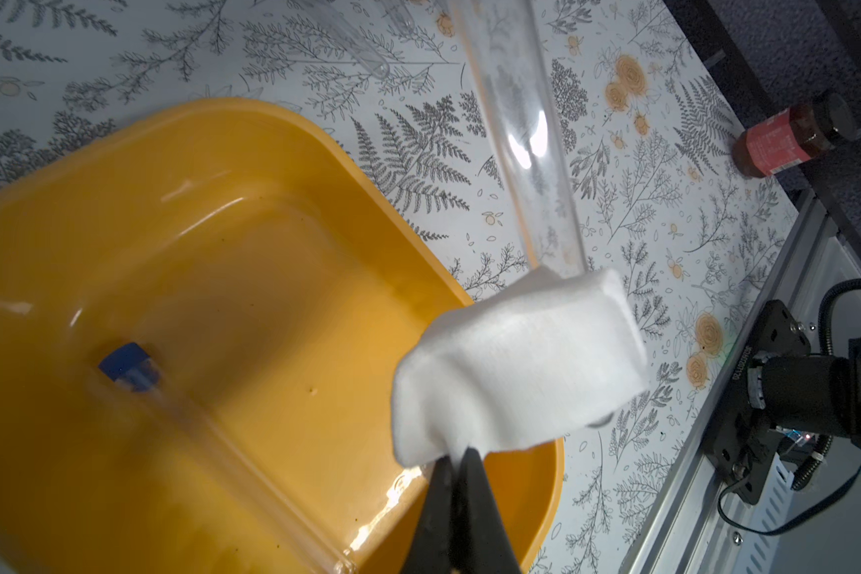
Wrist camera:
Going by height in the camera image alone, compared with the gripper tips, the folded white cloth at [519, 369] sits higher.
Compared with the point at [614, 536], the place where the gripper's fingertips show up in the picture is higher.
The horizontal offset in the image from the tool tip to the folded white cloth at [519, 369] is 17 mm right.
